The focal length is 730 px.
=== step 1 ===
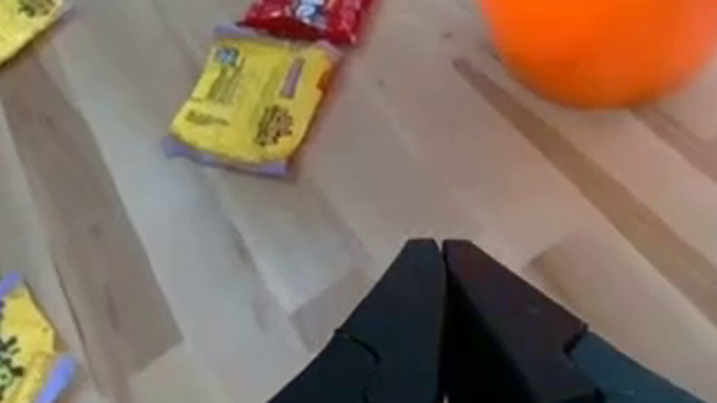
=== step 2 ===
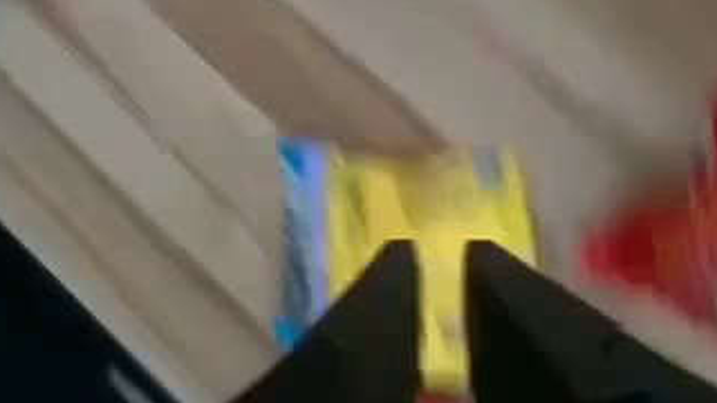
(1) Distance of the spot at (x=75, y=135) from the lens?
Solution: Around 31.6 cm
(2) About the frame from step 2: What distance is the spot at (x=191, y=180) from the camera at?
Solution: Around 29.0 cm
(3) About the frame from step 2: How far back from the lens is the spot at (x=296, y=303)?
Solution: Around 28.1 cm
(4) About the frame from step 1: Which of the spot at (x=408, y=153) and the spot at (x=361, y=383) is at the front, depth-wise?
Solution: The spot at (x=361, y=383)
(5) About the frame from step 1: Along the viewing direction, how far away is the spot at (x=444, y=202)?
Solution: Around 32.8 cm
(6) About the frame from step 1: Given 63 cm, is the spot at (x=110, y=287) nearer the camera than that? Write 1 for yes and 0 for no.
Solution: 1
